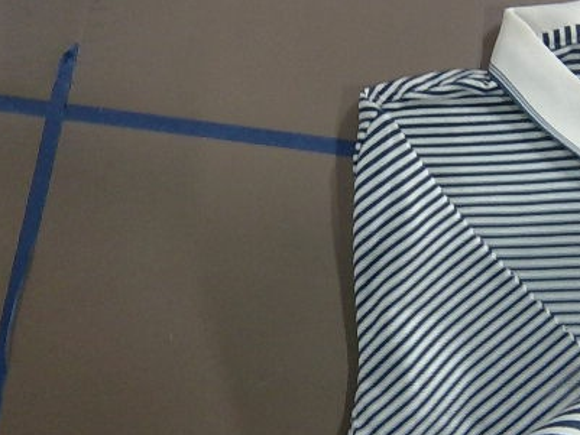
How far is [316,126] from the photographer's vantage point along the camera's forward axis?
399 millimetres

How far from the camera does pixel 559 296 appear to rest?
36.7 cm

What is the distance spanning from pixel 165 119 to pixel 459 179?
0.576 ft

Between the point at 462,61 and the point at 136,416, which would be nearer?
the point at 136,416

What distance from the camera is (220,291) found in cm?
38.3

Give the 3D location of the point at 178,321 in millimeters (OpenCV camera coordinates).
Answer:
(-61, 58, 382)

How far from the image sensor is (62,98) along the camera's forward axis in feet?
1.344

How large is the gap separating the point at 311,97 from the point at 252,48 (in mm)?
47

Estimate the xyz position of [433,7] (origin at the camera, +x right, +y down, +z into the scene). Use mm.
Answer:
(88, -130, 408)

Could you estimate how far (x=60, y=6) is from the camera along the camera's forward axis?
421 mm

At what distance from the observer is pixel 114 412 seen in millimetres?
374

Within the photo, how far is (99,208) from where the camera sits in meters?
0.396

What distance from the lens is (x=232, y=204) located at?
0.392 m

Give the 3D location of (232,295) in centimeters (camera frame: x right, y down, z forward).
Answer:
(-3.2, 4.4, 38.2)

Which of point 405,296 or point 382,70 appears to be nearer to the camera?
point 405,296

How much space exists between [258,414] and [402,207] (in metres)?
0.139

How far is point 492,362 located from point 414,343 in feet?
0.147

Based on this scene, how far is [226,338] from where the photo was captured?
1.241ft

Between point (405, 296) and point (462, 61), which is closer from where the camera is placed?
point (405, 296)

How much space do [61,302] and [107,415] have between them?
67 millimetres

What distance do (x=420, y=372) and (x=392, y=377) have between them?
0.015m
